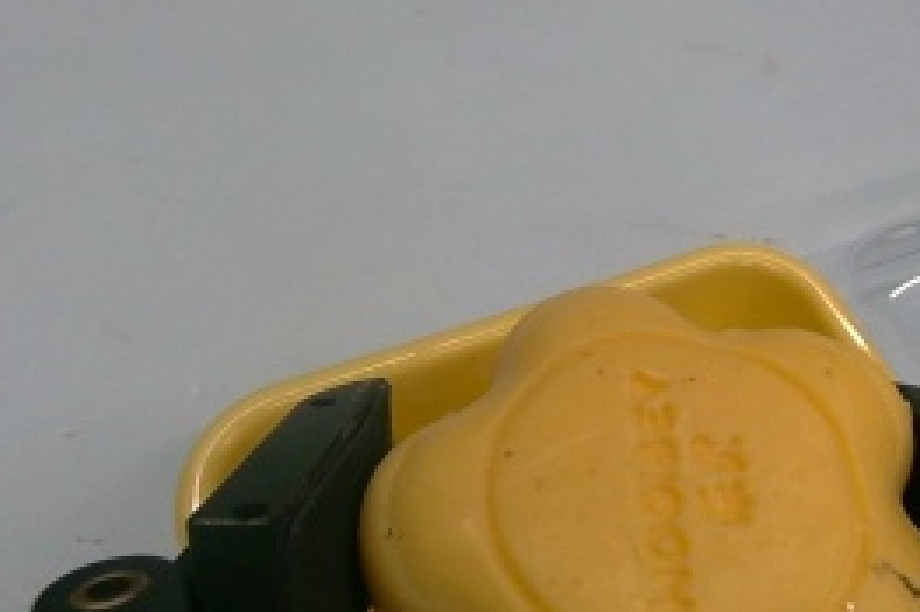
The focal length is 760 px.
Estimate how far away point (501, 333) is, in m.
0.142
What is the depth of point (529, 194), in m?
0.204
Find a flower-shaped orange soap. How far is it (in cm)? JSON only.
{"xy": [655, 571], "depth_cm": 6.5}
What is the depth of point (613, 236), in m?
0.200
